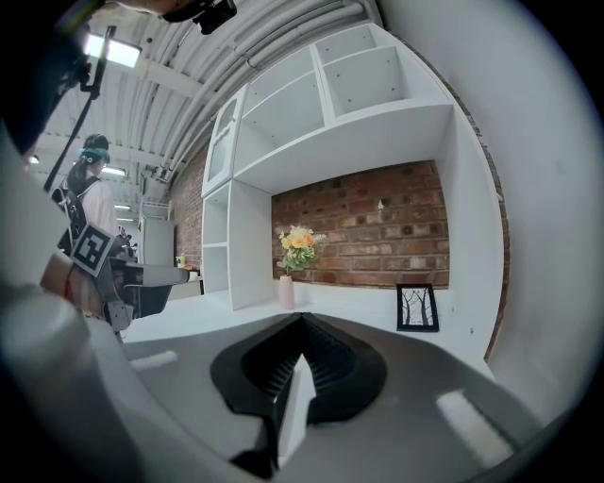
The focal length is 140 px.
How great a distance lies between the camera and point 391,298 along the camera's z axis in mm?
396

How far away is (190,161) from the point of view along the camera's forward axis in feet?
6.26

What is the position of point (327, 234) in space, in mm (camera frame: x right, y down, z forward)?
(118, -30, 614)

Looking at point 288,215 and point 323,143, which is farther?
point 288,215

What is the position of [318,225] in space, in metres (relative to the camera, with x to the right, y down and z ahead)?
(0.079, -0.070, 0.639)

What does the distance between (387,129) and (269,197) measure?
547 millimetres

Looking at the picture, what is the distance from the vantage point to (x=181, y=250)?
1793 millimetres

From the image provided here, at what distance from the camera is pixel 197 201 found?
145.4 cm

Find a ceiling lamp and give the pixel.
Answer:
(110,52)

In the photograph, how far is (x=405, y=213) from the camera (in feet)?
1.49

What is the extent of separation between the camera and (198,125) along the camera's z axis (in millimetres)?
1241

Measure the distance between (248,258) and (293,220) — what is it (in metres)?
0.29

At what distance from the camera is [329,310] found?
46.9cm

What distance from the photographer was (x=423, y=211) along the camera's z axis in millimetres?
418

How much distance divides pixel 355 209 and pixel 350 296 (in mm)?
339

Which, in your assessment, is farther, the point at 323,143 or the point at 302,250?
the point at 302,250

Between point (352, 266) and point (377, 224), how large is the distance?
0.19 metres

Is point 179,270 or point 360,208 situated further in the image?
point 360,208
